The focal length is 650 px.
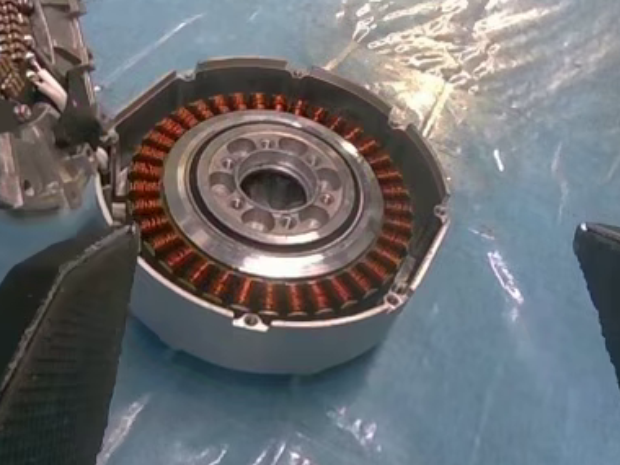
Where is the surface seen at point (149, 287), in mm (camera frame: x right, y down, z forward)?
(-36, 12, 141)

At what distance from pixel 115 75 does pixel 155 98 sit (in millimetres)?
52

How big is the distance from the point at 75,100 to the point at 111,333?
0.073 meters

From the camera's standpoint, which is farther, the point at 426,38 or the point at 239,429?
the point at 426,38

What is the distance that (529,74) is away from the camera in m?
0.264

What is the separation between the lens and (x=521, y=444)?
159 millimetres

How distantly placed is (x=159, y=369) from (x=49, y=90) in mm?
68

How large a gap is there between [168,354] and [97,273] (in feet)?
0.232

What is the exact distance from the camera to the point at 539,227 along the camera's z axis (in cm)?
20.7

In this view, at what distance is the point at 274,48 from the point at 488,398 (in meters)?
0.148

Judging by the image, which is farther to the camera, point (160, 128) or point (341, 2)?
point (341, 2)

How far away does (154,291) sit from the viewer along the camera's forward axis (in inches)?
5.55

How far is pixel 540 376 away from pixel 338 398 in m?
0.056

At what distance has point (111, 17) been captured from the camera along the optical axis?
9.20 inches

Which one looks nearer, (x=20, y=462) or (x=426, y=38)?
(x=20, y=462)

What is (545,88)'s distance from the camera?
0.259 meters

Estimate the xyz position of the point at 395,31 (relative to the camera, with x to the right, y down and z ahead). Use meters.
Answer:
(0.036, -0.085, 0.267)

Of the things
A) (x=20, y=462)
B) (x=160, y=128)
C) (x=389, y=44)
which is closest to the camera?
(x=20, y=462)

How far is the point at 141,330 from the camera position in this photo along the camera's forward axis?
0.153 m

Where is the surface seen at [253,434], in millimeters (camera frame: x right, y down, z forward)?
(-13, 45, 145)

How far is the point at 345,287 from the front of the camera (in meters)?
0.152

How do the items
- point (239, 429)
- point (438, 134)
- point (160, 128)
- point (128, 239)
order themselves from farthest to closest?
point (438, 134)
point (160, 128)
point (239, 429)
point (128, 239)

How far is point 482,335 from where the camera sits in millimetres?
176
